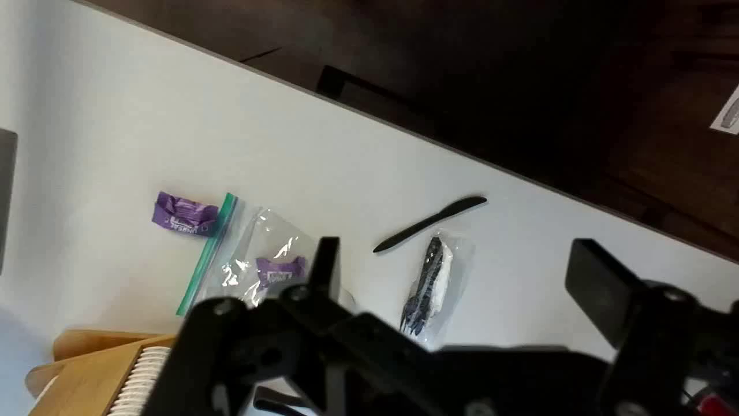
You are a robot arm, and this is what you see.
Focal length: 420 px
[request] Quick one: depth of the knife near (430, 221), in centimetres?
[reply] 55.7 centimetres.
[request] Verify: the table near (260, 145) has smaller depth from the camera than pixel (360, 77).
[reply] Yes.
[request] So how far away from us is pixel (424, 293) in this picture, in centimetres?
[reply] 60.1 centimetres.
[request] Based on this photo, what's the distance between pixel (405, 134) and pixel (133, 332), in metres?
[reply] 0.459 metres.
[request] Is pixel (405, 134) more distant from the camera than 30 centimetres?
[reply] Yes.
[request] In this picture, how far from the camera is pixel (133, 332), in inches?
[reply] 23.1 inches.
